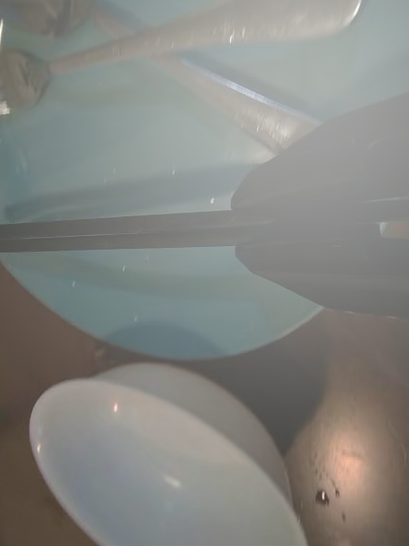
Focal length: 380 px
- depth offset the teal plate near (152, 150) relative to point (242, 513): -5.6 cm
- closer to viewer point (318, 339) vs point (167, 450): Point (318, 339)
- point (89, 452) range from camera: 19.4 cm
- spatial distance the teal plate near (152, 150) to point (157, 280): 5.2 cm
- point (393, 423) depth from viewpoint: 15.2 cm
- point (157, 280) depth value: 15.8 cm
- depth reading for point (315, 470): 17.9 cm
